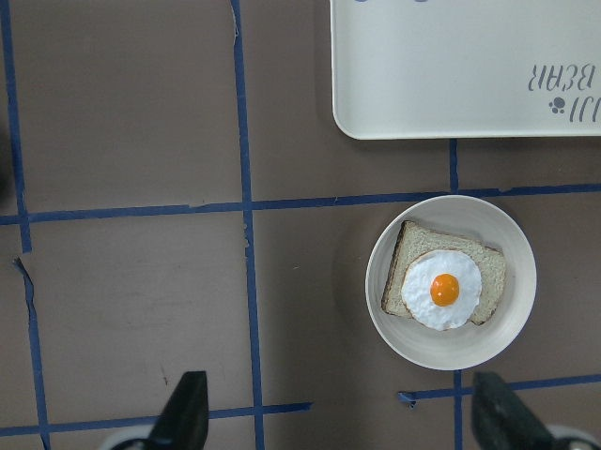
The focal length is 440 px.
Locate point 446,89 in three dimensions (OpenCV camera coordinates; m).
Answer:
(0.163, -0.156, 0.495)

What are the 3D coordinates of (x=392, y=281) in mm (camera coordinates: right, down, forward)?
(99, 61, 486)

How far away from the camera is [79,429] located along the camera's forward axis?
0.49 m

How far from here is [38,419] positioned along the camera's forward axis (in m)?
0.48

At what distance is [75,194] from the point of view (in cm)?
46.9

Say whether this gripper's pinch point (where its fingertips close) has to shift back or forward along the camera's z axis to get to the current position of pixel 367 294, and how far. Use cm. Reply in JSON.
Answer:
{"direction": "forward", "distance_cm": 31.3}

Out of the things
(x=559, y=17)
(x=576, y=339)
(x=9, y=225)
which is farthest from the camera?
(x=576, y=339)

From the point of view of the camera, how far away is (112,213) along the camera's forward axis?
1.554 feet

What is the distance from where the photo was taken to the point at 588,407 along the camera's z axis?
1.780ft

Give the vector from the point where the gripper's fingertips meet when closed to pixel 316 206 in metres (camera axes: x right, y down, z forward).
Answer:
(0.003, -0.080, 0.334)

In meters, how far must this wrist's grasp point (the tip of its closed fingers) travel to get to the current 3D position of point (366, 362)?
0.37

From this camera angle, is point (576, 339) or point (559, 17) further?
point (576, 339)

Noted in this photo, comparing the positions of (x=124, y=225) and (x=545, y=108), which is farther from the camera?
(x=545, y=108)

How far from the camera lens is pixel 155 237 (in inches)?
18.89

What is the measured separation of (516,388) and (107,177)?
538mm

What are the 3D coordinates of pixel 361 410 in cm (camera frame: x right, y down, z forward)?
(6.9, 21.7, 51.5)

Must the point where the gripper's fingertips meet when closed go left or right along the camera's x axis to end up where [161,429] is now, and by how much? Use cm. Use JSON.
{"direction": "left", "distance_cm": 4.9}

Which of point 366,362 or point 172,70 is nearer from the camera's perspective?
point 172,70

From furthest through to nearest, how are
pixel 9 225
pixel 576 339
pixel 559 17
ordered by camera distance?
pixel 576 339 → pixel 559 17 → pixel 9 225

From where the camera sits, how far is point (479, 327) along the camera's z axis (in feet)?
1.68

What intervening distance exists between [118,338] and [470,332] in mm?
402

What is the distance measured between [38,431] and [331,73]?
51.7cm

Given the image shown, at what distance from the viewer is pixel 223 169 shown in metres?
0.48

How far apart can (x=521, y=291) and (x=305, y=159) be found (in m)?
0.29

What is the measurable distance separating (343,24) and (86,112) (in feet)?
0.96

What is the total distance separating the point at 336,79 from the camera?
1.581 feet

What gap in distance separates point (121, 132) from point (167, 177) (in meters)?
0.07
